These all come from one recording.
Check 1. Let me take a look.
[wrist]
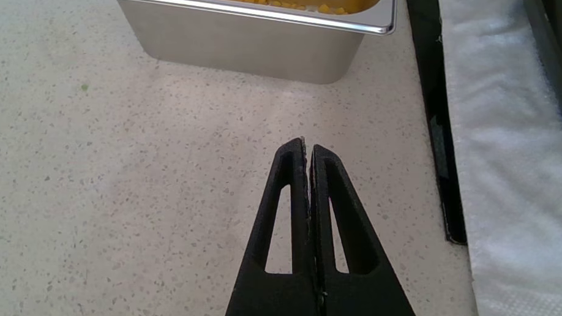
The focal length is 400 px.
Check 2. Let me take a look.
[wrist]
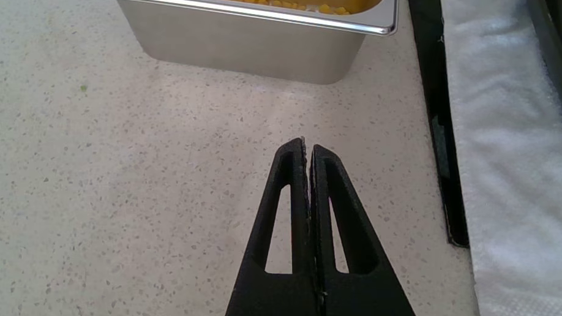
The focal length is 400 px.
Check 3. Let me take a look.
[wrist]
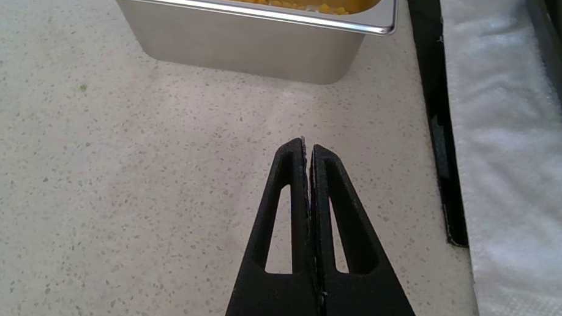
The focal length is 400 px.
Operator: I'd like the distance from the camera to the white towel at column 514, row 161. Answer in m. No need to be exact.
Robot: ~0.34 m
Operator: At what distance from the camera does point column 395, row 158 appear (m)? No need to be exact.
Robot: ~0.35 m
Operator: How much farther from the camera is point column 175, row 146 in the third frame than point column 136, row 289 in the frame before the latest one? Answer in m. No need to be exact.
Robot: 0.07 m
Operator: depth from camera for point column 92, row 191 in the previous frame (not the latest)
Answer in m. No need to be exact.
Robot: ~0.31 m
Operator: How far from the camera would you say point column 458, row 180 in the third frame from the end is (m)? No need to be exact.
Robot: ~0.34 m
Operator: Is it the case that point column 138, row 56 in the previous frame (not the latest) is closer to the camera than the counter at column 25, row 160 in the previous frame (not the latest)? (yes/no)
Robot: no
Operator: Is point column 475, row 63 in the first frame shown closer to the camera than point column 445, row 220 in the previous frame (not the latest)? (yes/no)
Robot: no
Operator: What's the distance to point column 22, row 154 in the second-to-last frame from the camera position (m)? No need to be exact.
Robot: ~0.33 m
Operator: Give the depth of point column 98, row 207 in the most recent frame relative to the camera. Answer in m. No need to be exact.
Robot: ~0.30 m
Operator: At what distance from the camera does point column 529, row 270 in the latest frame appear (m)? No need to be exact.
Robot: ~0.29 m
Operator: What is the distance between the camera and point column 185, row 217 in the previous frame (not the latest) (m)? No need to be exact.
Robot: ~0.31 m
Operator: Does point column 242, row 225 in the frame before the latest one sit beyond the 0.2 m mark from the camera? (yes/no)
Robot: yes
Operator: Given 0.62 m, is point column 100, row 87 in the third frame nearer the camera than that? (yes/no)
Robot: yes
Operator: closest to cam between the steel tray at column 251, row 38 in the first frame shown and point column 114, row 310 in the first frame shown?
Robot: point column 114, row 310 in the first frame shown
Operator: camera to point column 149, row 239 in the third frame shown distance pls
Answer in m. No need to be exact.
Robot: ~0.29 m
